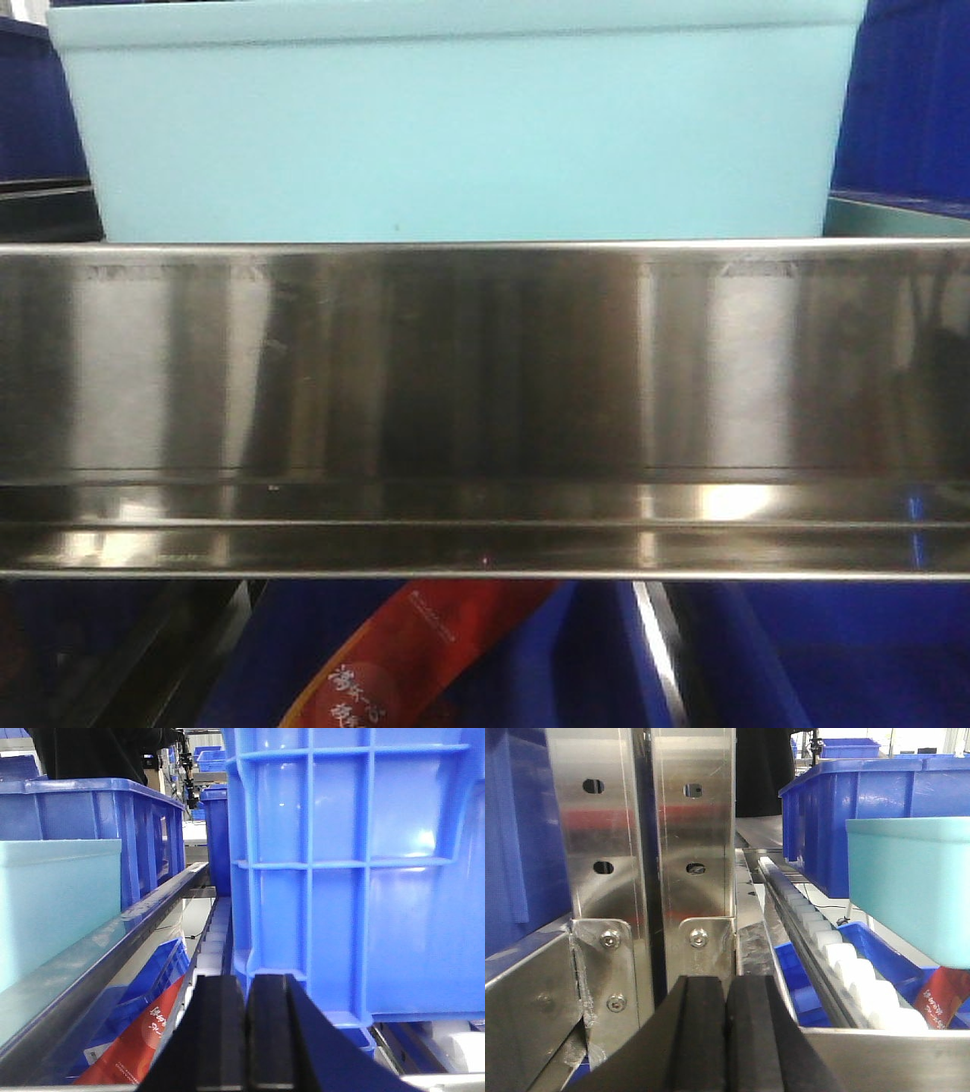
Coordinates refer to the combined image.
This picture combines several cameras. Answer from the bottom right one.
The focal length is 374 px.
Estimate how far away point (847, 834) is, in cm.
46.1
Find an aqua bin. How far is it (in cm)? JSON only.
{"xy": [909, 883], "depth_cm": 30.6}
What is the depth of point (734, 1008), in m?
0.094
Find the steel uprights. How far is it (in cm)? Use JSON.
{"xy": [693, 841], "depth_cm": 24.0}
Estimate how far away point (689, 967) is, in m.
0.287
